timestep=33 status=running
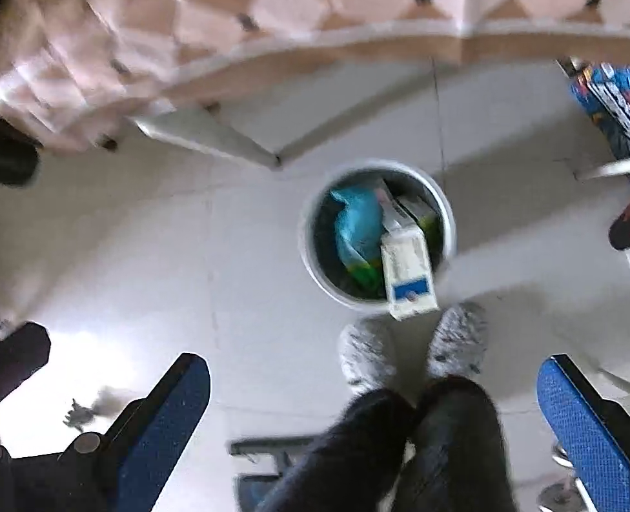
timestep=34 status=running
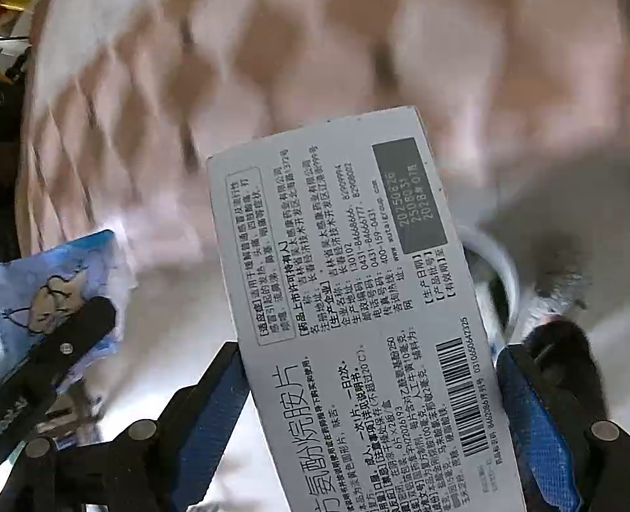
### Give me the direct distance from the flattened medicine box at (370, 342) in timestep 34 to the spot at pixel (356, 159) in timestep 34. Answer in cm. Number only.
5.3

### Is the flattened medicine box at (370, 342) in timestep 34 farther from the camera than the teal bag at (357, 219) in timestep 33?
nope

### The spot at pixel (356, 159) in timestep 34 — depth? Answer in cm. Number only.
11.5

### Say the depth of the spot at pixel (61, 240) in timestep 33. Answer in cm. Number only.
119.8

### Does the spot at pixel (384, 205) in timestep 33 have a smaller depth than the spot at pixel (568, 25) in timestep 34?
nope

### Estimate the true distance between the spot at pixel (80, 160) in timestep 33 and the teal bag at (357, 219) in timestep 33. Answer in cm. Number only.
106.4

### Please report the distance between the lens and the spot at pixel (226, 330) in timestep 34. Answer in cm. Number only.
114.4

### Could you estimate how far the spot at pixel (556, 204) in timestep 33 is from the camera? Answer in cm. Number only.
76.9

